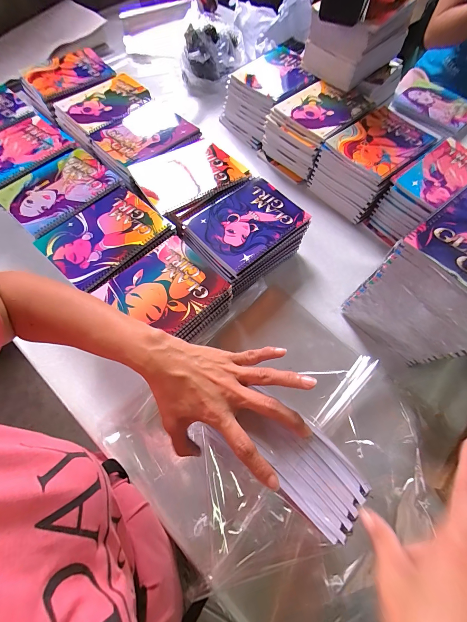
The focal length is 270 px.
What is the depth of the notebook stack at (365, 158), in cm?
61.4
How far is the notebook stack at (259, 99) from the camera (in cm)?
71.5
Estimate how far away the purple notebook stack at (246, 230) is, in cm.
54.4
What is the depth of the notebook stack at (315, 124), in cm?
66.8
